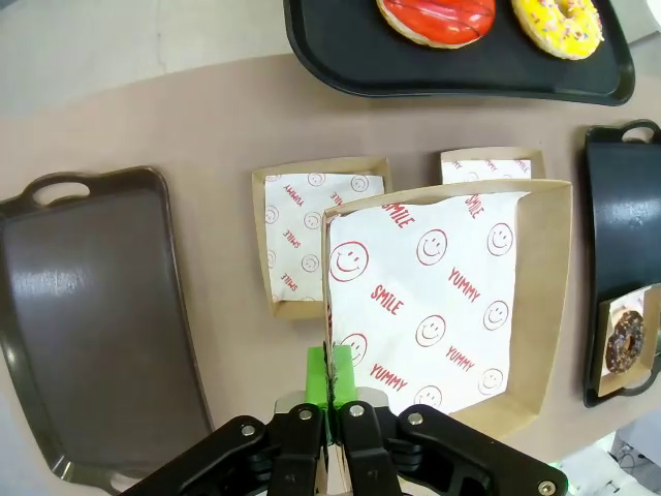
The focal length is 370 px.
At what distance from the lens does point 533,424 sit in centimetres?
43.5

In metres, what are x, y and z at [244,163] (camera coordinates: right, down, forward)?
(-0.087, -0.090, 0.364)

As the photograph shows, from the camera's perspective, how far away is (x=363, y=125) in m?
0.370

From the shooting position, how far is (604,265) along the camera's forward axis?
40.9cm

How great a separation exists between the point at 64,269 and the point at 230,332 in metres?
0.213

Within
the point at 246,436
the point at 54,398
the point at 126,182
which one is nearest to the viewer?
the point at 246,436

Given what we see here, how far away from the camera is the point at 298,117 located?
14.31 inches

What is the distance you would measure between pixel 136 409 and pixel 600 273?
616mm

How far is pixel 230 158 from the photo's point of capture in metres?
0.362

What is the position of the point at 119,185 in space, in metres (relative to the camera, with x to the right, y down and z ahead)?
(-0.221, -0.071, 0.344)

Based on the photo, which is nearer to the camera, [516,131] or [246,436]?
[246,436]

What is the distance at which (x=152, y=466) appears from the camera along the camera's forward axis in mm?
389

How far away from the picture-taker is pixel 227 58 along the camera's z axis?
0.351 meters

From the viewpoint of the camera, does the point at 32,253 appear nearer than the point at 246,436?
No

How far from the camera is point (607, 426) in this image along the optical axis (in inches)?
17.95

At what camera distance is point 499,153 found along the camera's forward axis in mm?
381

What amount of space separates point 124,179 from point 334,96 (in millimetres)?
233

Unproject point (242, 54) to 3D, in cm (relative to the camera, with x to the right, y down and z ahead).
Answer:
(-9.4, -21.1, 35.2)

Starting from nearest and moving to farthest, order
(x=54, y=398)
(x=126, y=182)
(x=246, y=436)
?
(x=246, y=436)
(x=126, y=182)
(x=54, y=398)

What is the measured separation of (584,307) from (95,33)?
2.348ft

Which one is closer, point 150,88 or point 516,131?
point 150,88

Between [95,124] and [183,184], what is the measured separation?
0.134 metres

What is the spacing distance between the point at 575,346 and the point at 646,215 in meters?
0.227
